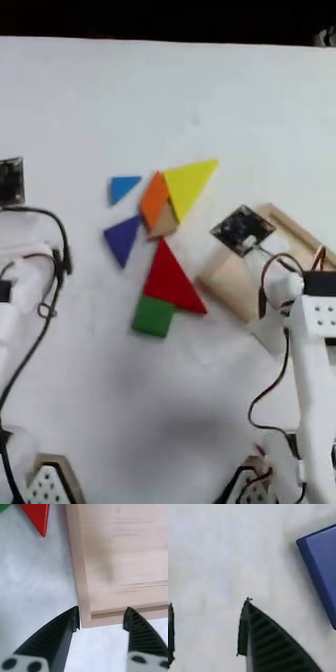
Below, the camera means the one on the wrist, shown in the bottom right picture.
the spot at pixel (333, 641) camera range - 18 centimetres.
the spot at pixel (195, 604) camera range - 16 centimetres.
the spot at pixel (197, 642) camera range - 16 centimetres.
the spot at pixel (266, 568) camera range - 17 centimetres.
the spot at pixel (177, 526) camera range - 16 centimetres.
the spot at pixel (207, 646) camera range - 16 centimetres.
